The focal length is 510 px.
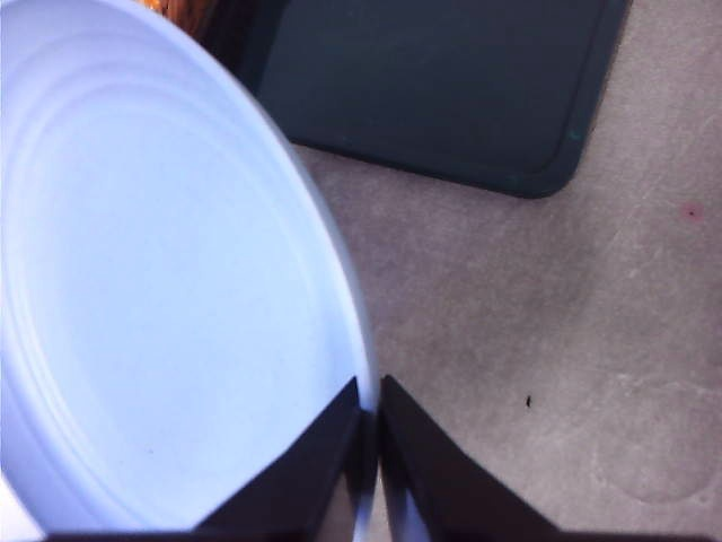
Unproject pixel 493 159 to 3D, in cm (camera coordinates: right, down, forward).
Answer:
(7.2, -6.4, 29.9)

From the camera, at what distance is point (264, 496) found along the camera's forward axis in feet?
0.238

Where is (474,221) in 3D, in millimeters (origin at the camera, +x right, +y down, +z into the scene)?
(61, -28, 298)

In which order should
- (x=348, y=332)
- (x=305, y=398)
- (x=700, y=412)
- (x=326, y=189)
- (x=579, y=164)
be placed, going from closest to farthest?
(x=348, y=332), (x=305, y=398), (x=700, y=412), (x=579, y=164), (x=326, y=189)

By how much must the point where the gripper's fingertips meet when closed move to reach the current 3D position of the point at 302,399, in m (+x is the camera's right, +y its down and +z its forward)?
(-0.019, 0.005, 0.014)

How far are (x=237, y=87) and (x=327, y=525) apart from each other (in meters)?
0.091

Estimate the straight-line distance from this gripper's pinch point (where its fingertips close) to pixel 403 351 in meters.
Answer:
0.170

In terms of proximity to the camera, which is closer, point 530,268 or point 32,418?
point 32,418

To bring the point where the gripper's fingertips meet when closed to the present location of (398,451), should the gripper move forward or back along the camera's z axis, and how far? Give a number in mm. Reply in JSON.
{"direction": "back", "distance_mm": 36}

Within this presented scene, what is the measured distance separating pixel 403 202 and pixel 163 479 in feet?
0.658

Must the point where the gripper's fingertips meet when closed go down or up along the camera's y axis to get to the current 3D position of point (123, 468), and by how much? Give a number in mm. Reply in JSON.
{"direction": "down", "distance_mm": 39}

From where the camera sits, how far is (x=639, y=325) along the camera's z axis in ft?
0.871

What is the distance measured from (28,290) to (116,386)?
0.059 metres

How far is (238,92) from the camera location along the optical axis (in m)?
0.114

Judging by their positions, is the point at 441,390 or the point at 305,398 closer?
the point at 305,398

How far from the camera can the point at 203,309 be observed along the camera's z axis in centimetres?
15.5

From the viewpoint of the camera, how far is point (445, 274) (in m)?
0.295

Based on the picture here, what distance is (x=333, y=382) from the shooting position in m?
0.129

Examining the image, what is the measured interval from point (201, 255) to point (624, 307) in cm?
22.0

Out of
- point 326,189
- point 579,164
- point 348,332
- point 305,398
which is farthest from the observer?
point 326,189

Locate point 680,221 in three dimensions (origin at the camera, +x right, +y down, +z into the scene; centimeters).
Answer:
(16.5, -2.5, 27.2)

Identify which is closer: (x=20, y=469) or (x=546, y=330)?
(x=20, y=469)

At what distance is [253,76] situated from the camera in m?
0.350

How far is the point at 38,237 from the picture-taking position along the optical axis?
0.189 metres

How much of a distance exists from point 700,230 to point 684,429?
0.336 ft

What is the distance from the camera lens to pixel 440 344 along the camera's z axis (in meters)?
0.287

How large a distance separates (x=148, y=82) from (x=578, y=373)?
237 mm
